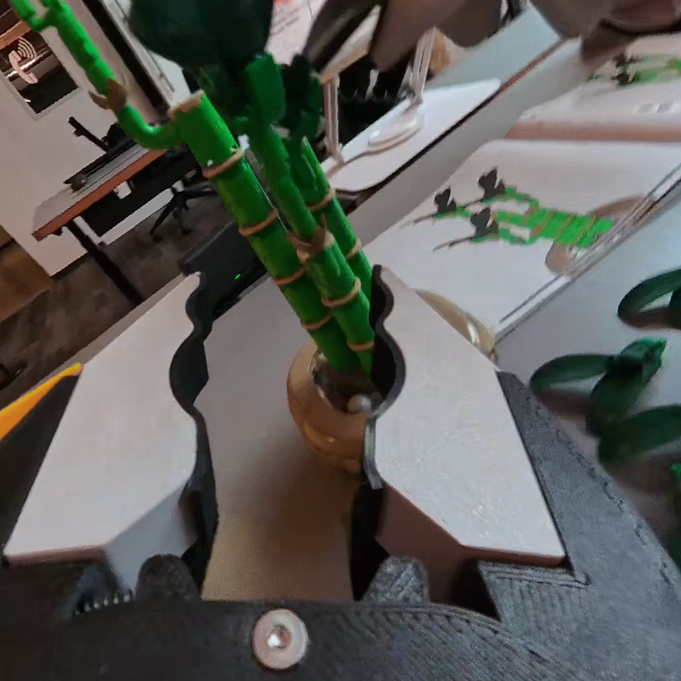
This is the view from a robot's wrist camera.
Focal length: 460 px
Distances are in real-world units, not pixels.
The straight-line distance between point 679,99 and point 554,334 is 24 centimetres.
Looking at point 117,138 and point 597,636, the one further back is point 117,138.
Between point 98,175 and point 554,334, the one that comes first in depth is point 554,334.
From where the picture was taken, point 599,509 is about 7 centimetres away.
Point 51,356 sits 267 centimetres from the camera.
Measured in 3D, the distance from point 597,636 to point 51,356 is 317 centimetres.
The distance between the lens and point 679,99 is 36 centimetres.
